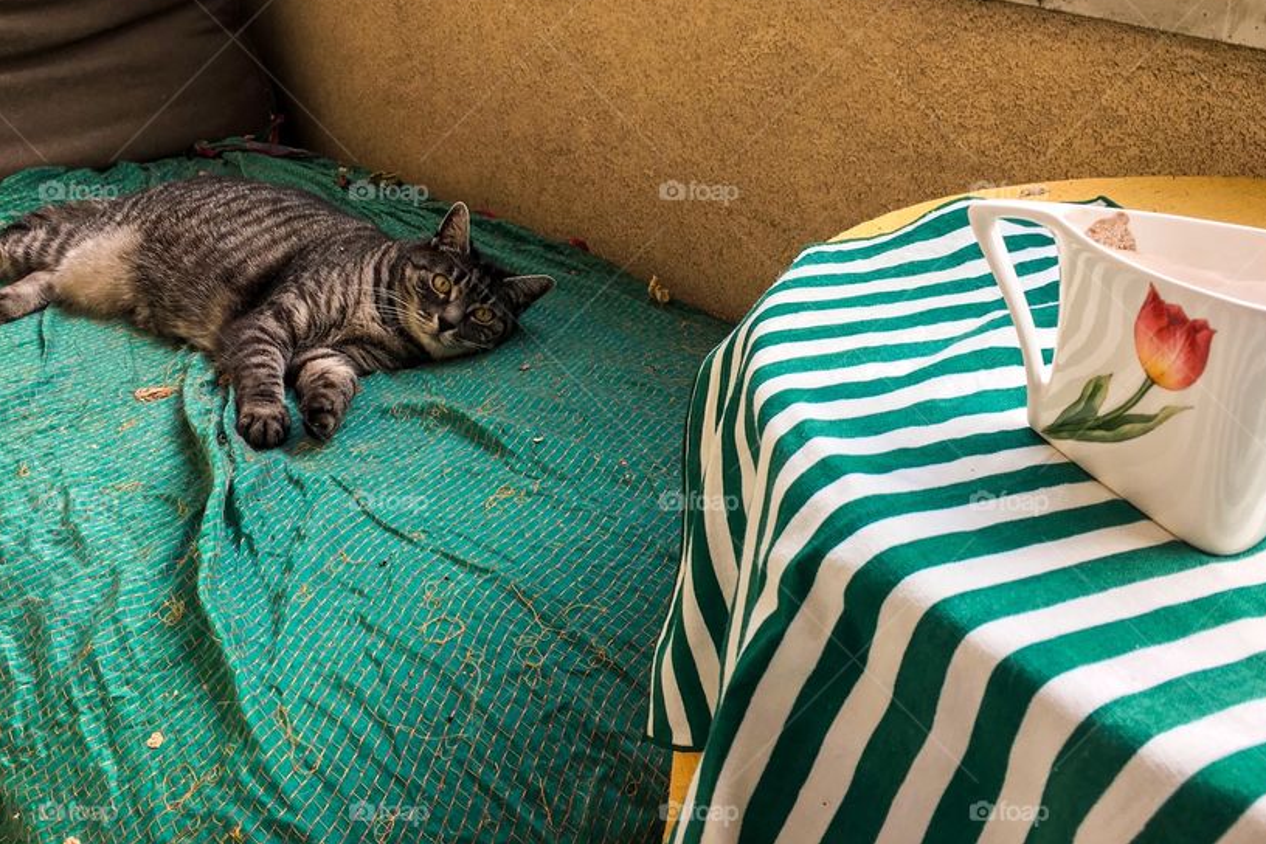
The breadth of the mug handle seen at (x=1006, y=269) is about 3.1 centimetres.
